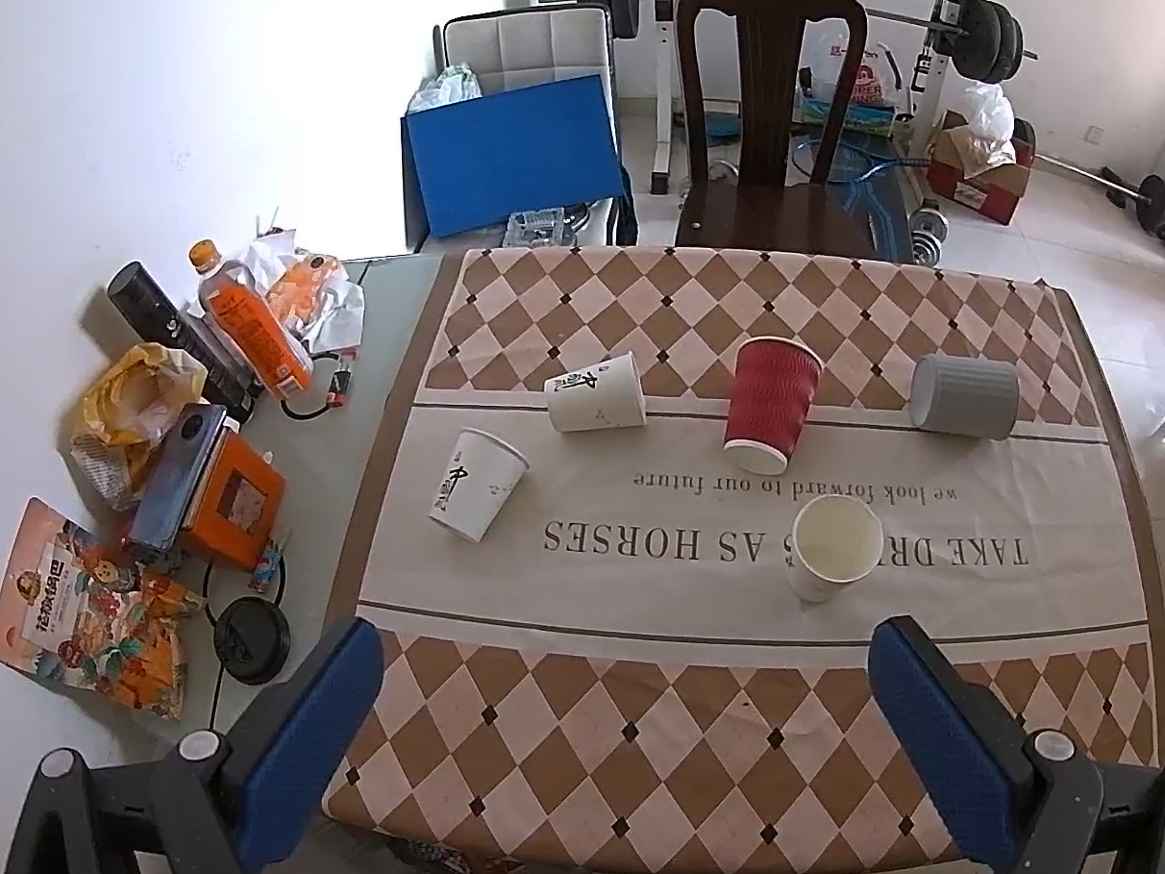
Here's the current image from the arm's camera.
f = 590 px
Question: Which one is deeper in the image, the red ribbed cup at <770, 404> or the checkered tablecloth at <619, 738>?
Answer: The red ribbed cup is deeper.

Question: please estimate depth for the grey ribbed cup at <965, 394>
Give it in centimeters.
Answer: It's 51.8cm away.

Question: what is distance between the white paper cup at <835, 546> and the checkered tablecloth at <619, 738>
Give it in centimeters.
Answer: Somewhere around 23.9cm.

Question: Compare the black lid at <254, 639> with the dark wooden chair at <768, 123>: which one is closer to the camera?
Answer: I'd say the black lid.

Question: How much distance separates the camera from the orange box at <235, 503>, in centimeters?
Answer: The orange box at <235, 503> sits about 51.1cm away.

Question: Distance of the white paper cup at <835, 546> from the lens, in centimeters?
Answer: It's about 44.5cm away.

